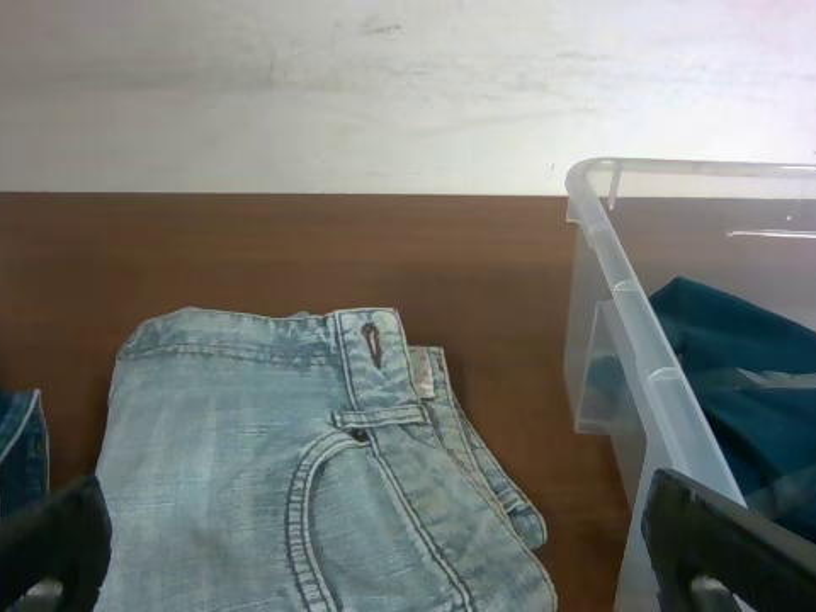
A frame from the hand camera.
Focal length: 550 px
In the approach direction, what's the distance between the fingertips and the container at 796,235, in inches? about 9.2 inches
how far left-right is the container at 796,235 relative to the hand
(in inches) right: 9.6 inches
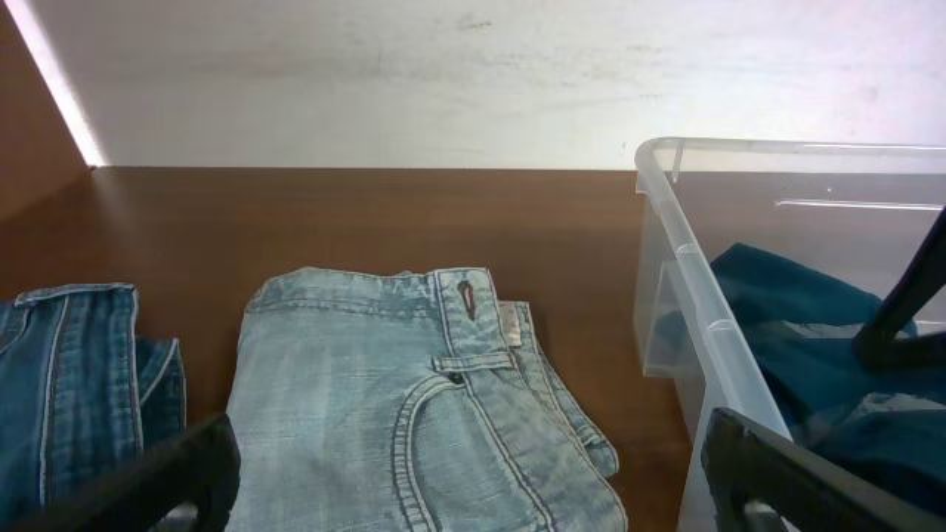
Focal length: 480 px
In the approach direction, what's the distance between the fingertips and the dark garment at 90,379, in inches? about 5.4 inches
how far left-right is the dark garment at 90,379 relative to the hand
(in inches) left: 8.3 inches
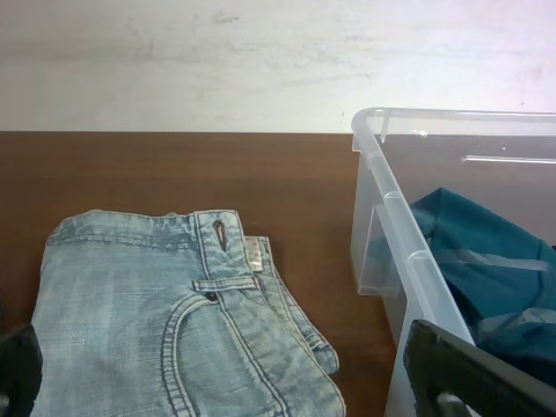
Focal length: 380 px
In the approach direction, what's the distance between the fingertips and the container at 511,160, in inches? about 9.2 inches
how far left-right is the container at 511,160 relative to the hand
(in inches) right: 9.6 inches
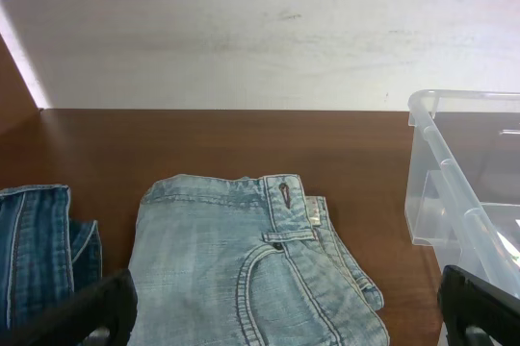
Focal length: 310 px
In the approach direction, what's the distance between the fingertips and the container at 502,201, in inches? about 9.6 inches
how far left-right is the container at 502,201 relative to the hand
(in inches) right: 9.8 inches
